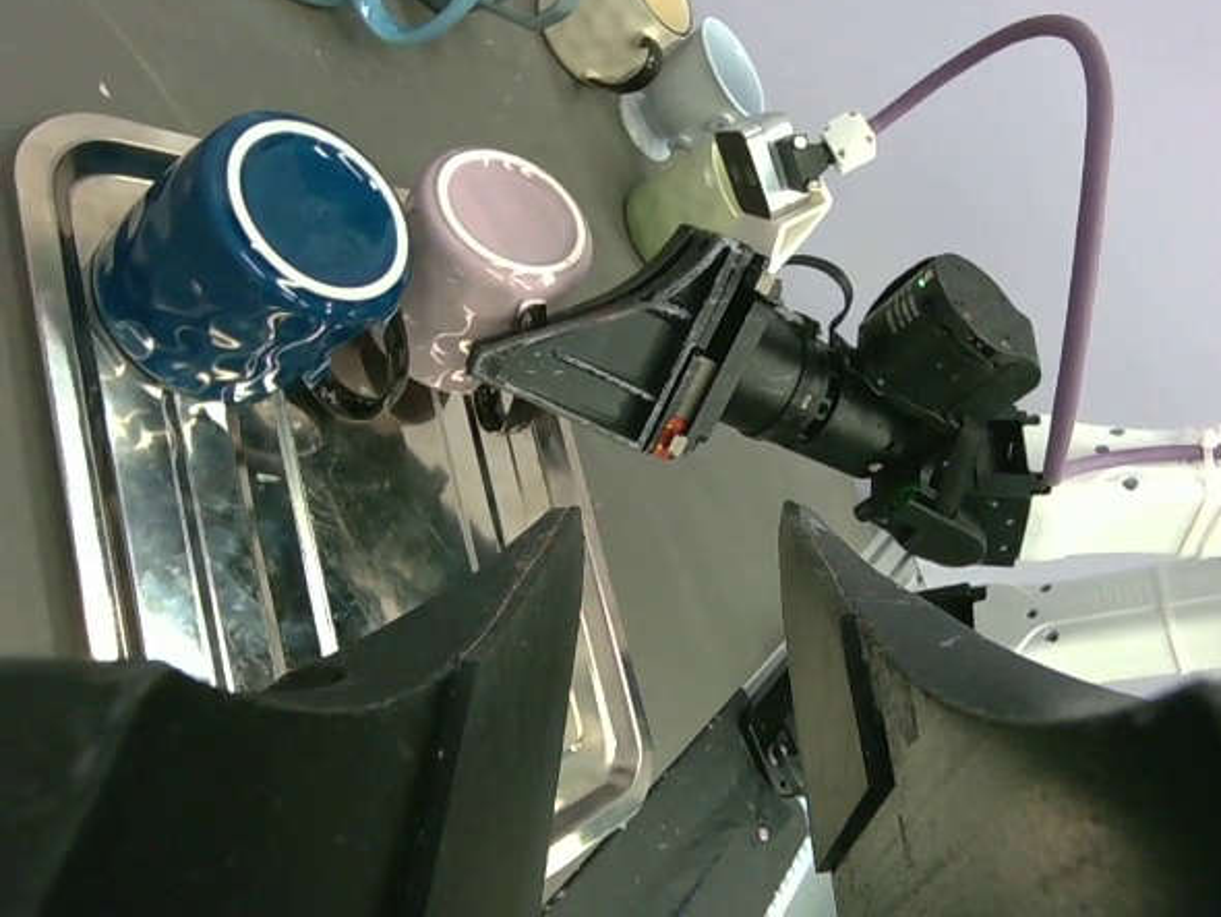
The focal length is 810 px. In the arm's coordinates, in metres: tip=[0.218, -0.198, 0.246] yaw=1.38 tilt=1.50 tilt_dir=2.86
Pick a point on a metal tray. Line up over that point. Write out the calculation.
Metal tray: at (259, 535)
Spot straight below the gripper: (153, 713)
Offset right in the picture ≈ 0.016 m
Offset up in the picture ≈ 0.071 m
Picture right, in the arm's axes = (cos(yaw), sin(yaw)) = (cos(1.38), sin(1.38)) = (0.190, 0.982)
Picture up, in the arm's axes = (-sin(yaw), cos(yaw)) = (-0.982, 0.190)
Move = offset right × picture right + offset up × picture up = 0.016 × (0.190, 0.982) + 0.071 × (-0.982, 0.190) = (-0.067, 0.029) m
Target = tip + move = (0.218, -0.198) + (-0.067, 0.029) = (0.151, -0.169) m
Length of the move = √((-0.067)² + 0.029²) = 0.073 m
Lined up before the move (within 0.02 m)? 0.073 ≥ 0.02, so no
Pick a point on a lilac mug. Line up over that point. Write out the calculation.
Lilac mug: at (499, 232)
Spot straight below the gripper: (153, 713)
Offset right in the picture ≈ 0.040 m
Offset up in the picture ≈ 0.198 m
Picture right, in the arm's axes = (cos(yaw), sin(yaw)) = (cos(1.38), sin(1.38)) = (0.190, 0.982)
Picture up, in the arm's axes = (-sin(yaw), cos(yaw)) = (-0.982, 0.190)
Move = offset right × picture right + offset up × picture up = 0.040 × (0.190, 0.982) + 0.198 × (-0.982, 0.190) = (-0.187, 0.077) m
Target = tip + move = (0.218, -0.198) + (-0.187, 0.077) = (0.031, -0.121) m
Length of the move = √((-0.187)² + 0.077²) = 0.202 m
Lined up before the move (within 0.02 m)? 0.202 ≥ 0.02, so no
